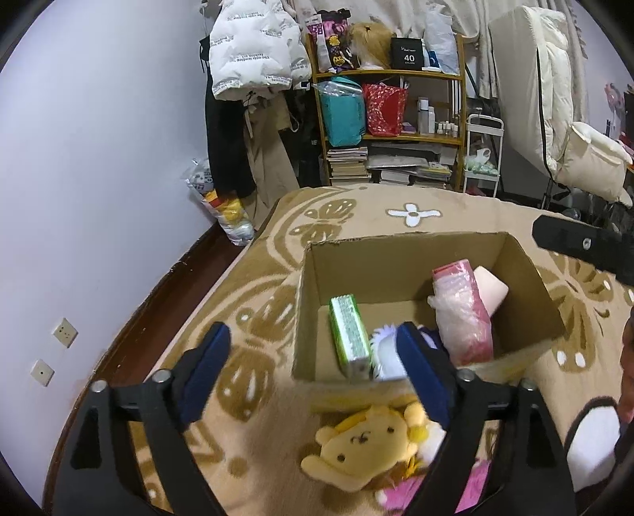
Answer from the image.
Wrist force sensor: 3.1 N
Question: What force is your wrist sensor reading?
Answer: My wrist force sensor reads 3.1 N.

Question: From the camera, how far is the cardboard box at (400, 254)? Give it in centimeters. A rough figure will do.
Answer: Roughly 25 centimetres.

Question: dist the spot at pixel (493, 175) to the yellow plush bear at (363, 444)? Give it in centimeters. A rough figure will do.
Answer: About 121 centimetres apart.

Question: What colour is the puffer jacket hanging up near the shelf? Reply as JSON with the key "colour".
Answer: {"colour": "white"}

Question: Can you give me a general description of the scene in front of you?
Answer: You are looking at a cluttered bedroom, with an open box of small items and some soft toys on a bed. Behind the bed there are hanging clothes, a shelf full of bags and bottles, and a white cushioned chair. Your dark gripper jaws show at the bottom of the view.

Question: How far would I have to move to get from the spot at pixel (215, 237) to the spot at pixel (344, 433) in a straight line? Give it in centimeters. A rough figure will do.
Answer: I get 126 centimetres.

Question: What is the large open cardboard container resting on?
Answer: A patterned bedspread

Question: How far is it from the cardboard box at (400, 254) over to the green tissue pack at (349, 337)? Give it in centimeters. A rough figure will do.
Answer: About 10 centimetres.

